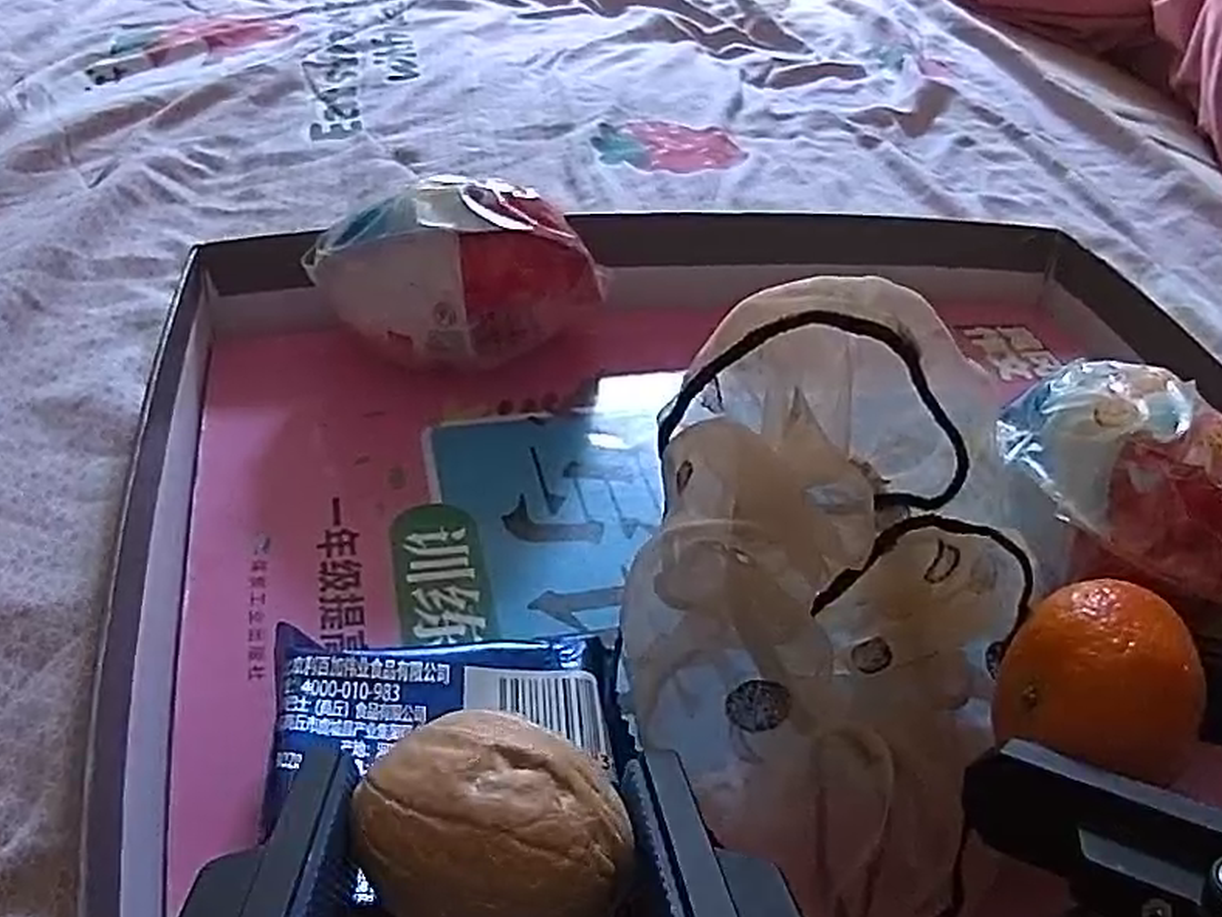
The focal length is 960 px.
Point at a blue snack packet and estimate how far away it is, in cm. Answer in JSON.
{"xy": [440, 685], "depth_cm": 15.1}
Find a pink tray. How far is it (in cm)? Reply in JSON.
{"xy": [149, 553], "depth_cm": 18.4}
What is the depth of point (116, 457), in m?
0.230
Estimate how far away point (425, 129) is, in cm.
38.7
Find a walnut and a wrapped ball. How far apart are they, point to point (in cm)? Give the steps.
Walnut: at (490, 851), depth ≈ 9.8 cm
Wrapped ball: at (463, 274), depth ≈ 22.9 cm
Offset across the image ≈ 9.7 cm
Depth offset = 22.9 - 9.8 = 13.1 cm
Distance = sqrt(offset across the image^2 + depth offset^2) = sqrt(9.7^2 + 13.1^2) = 16.3 cm
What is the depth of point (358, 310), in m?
0.243
